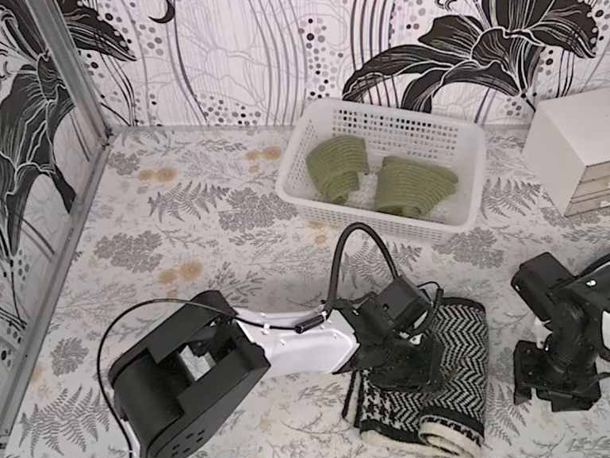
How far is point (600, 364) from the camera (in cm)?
90.8
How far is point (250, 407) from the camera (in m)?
0.869
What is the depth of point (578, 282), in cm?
62.9
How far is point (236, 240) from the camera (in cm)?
105.9
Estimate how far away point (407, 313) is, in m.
0.731
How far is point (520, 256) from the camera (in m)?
1.031
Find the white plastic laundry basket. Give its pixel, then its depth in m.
(426, 170), 1.053 m
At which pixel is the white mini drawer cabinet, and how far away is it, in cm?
(589, 151), 99.9 cm
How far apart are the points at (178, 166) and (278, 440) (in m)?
0.579
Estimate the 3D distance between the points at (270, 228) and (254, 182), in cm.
12.0
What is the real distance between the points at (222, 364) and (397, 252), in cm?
58.7
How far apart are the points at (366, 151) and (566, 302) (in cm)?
58.7
